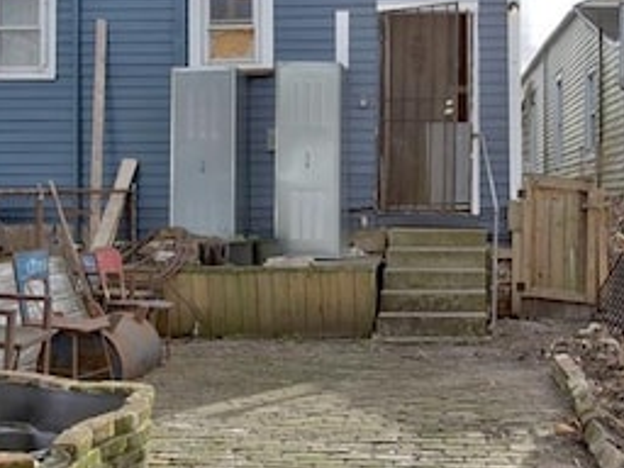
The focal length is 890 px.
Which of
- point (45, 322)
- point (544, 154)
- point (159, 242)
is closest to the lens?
point (45, 322)

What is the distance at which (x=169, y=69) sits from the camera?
11223mm

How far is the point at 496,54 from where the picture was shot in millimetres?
10236

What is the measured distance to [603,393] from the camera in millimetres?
5849

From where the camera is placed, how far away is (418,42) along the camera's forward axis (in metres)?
10.6

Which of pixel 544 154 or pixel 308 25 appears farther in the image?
pixel 544 154

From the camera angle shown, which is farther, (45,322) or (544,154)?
(544,154)

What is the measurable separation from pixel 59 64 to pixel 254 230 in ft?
10.6

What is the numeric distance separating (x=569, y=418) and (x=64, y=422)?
3.02 metres

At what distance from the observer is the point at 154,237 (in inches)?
394

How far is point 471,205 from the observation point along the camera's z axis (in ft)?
33.7

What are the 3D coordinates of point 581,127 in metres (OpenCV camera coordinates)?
(5.72, -2.25, 18.26)

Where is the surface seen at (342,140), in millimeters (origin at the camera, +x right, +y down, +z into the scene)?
(374, -1107, 10389)

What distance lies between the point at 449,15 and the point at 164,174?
159 inches

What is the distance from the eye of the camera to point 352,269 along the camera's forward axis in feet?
28.8

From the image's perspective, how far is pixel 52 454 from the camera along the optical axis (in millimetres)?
4086

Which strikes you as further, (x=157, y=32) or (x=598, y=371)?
(x=157, y=32)

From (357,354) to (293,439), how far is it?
269 centimetres

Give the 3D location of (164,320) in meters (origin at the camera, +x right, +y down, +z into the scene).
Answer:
(-1.42, 0.84, 8.86)

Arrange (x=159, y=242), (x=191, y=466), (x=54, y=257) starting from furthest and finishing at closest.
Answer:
(x=159, y=242) > (x=54, y=257) > (x=191, y=466)

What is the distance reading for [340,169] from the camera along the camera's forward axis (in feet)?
33.5

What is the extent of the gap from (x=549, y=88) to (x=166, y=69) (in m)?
13.7

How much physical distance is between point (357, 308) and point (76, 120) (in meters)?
4.79
